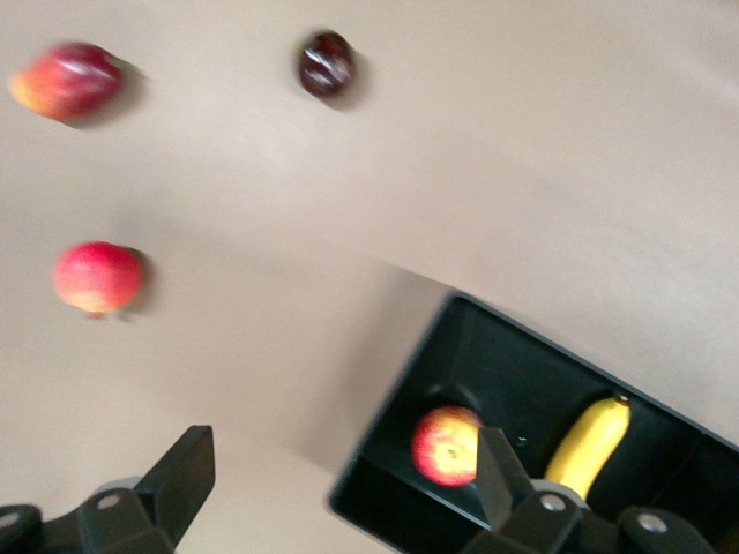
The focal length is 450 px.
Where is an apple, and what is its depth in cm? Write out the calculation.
Pixel: (445, 435)
Endpoints: (440, 484), (450, 405)
Apparent size = √((450 - 440)² + (484 - 405)²) = 80 px
Physical size ≈ 7.6 cm
Depth = focal length × physical size / apparent size = 450 × 7.6 / 80 = 42.8 cm
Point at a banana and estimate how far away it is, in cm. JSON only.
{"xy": [596, 433], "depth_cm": 43.4}
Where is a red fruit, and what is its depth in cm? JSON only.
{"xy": [75, 77], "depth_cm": 45.4}
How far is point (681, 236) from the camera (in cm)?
43.8
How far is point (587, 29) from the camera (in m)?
0.427
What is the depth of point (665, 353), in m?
0.454
